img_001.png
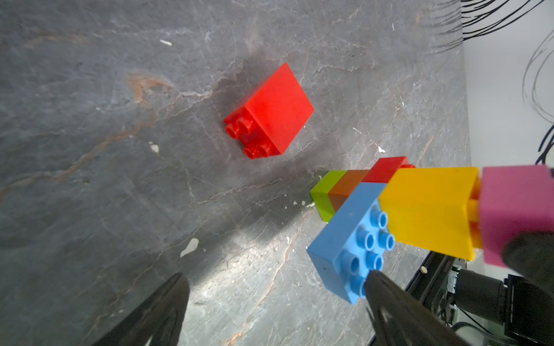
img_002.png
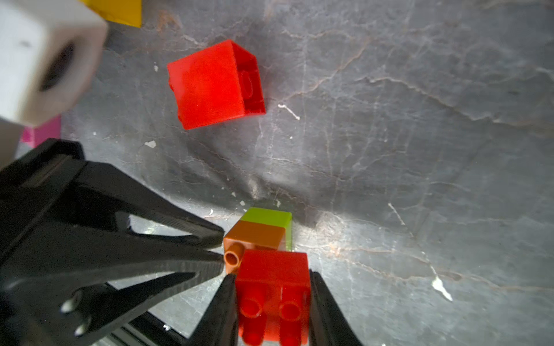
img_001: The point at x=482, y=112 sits 47.1 cm from the camera.
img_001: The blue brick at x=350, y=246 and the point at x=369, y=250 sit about 1.2 cm from each other.
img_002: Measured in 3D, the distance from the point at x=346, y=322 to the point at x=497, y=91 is 11.4 cm.
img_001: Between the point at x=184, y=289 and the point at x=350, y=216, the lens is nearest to the point at x=184, y=289.
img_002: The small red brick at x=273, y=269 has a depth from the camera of 8.5 cm.
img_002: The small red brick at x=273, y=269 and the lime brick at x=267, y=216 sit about 4.5 cm from each other.
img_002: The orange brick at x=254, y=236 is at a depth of 10.9 cm.
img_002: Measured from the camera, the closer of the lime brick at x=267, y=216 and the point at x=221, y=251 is the lime brick at x=267, y=216.
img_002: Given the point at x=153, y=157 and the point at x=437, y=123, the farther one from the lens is the point at x=153, y=157.
